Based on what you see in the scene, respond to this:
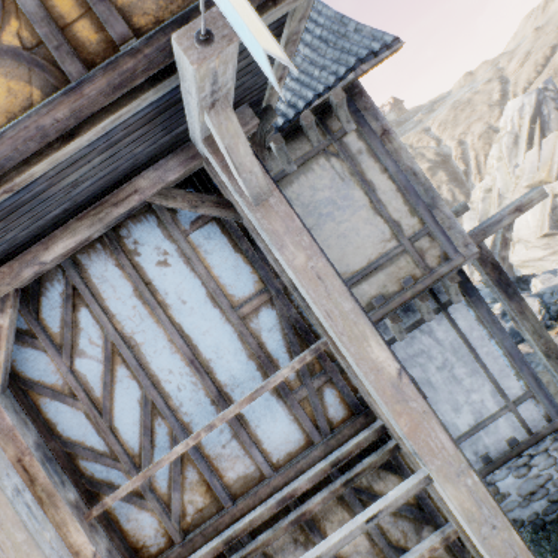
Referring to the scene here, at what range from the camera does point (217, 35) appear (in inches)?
83.9

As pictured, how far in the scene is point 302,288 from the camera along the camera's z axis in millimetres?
3480

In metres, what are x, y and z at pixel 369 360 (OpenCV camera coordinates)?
(0.61, 0.56, 3.51)

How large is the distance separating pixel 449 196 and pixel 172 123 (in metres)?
52.5

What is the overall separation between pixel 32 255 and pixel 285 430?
2.68 metres

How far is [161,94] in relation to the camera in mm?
2617

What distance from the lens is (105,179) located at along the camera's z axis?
349 cm

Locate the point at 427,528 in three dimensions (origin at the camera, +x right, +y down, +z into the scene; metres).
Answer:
(1.29, 2.22, 4.63)

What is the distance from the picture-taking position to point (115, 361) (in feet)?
13.8

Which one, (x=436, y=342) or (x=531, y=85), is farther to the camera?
(x=531, y=85)

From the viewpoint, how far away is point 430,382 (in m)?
7.73

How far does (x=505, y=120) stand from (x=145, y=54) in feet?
163

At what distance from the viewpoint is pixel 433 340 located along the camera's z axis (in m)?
7.69

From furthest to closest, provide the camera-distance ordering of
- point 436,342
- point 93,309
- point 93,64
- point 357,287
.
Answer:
point 436,342 > point 357,287 > point 93,309 > point 93,64

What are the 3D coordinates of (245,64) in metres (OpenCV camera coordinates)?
(-0.24, -1.48, 3.19)

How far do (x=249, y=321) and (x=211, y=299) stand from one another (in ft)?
1.34

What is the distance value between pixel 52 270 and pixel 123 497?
2095 millimetres

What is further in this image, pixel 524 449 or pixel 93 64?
pixel 524 449

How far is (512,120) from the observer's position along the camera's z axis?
141 feet

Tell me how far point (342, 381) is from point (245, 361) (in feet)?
2.91

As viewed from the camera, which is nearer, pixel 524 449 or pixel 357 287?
pixel 357 287

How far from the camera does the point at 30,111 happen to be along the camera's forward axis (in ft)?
7.37

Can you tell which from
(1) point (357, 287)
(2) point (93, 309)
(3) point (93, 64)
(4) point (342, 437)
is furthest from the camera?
(1) point (357, 287)
